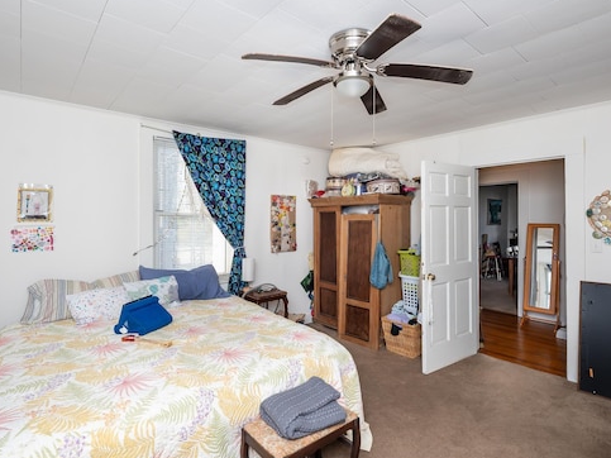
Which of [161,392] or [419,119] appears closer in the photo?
[161,392]

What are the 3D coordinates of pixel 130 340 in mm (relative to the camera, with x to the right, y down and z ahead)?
(-1125, 722, 2348)

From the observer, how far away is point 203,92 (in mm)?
2834

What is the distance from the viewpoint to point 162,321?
2632 millimetres

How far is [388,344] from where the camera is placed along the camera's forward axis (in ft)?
12.7

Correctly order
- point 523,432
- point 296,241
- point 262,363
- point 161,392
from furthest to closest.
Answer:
1. point 296,241
2. point 523,432
3. point 262,363
4. point 161,392

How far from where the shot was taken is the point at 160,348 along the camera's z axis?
2229 millimetres

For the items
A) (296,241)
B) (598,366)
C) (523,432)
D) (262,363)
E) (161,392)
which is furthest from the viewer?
(296,241)

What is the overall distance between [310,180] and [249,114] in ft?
5.43

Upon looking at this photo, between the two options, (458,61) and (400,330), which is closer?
(458,61)

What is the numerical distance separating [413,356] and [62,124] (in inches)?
157

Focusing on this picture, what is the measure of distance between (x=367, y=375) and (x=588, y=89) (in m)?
3.01

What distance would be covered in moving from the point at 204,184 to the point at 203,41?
6.56ft

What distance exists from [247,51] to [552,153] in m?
2.92

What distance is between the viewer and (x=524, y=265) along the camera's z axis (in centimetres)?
498

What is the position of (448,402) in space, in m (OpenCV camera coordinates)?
(1.15, 1.38, 2.79)

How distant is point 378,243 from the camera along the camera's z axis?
3.86m

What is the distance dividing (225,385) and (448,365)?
8.28 feet

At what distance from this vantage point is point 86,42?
2051mm

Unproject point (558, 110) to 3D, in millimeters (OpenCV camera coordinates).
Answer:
(2356, -1100, 3120)

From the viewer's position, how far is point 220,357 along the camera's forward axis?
2.07 metres

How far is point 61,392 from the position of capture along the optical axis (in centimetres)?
170

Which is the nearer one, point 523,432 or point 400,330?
point 523,432
